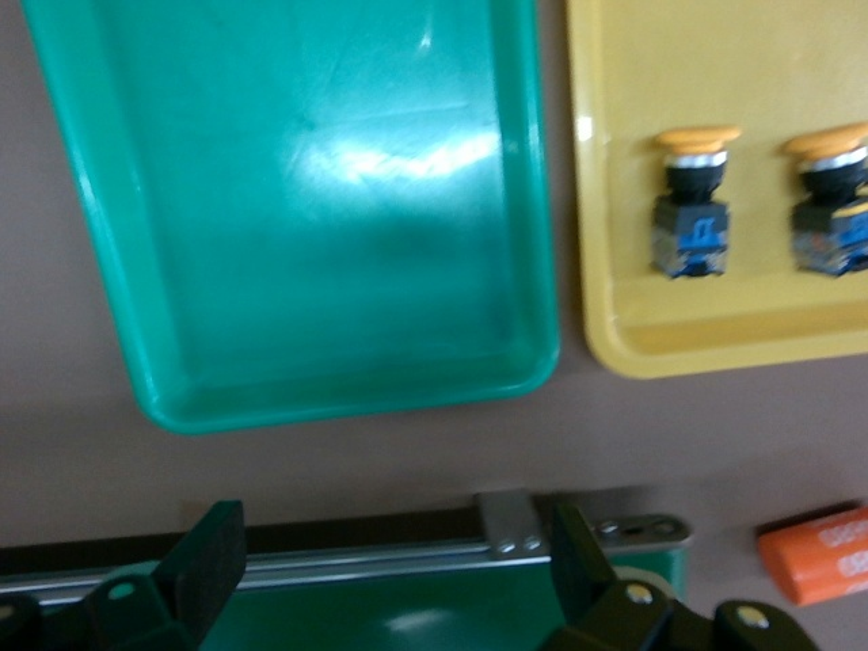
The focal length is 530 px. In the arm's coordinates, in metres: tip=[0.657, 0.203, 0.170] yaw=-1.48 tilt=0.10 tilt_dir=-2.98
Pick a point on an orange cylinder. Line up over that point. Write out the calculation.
Orange cylinder: at (815, 559)
Spot straight below the gripper: (415, 365)
Offset right in the image: about 0.257 m
Offset up in the image: about -0.130 m
Image right, in the arm's axes = (cos(yaw), sin(yaw)) = (cos(-1.48), sin(-1.48)) = (0.091, -0.996)
Image up, in the arm's axes = (-sin(yaw), cos(yaw)) = (0.996, 0.091)
Move = offset right * image right + offset up * image up = 0.257 * (0.091, -0.996) + (-0.130) * (0.996, 0.091) = (-0.106, -0.268) m
New position = tip + move = (0.657, 0.203) + (-0.106, -0.268) = (0.551, -0.065) m
Distance to move = sqrt((-0.106)^2 + (-0.268)^2) = 0.288 m
Already lined up (within 0.02 m)? 0.288 >= 0.02, so no
